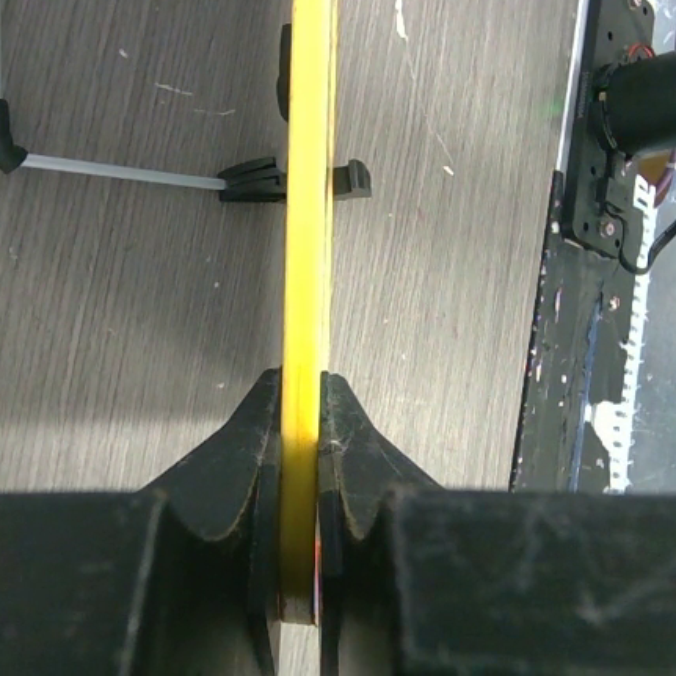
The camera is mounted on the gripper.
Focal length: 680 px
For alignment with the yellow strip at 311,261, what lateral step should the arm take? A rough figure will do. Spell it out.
right: three millimetres
